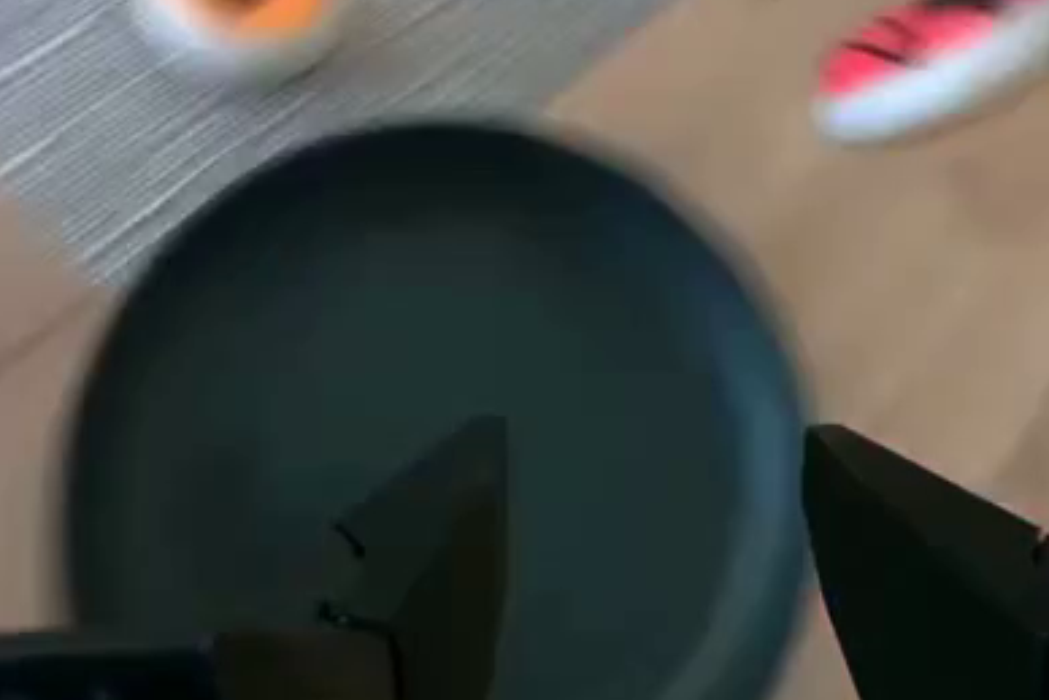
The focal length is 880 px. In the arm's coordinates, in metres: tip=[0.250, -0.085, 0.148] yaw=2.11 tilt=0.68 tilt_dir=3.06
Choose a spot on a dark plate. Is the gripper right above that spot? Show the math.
Dark plate: at (396, 382)
Where the gripper would land: (395, 469)
Offset right in the image ≈ -0.002 m
Offset up in the image ≈ 0.024 m
Image right, in the arm's axes = (cos(yaw), sin(yaw)) = (cos(2.11), sin(2.11)) = (-0.513, 0.858)
Image up, in the arm's axes = (-sin(yaw), cos(yaw)) = (-0.858, -0.513)
Move = offset right × image right + offset up × image up = -0.002 × (-0.513, 0.858) + 0.024 × (-0.858, -0.513) = (-0.020, -0.014) m
Goal = tip + move = (0.250, -0.085) + (-0.020, -0.014) = (0.230, -0.099) m
Length of the move = √((-0.020)² + (-0.014)²) = 0.024 m
Lined up (within 0.02 m)? 0.024 ≥ 0.02, so no
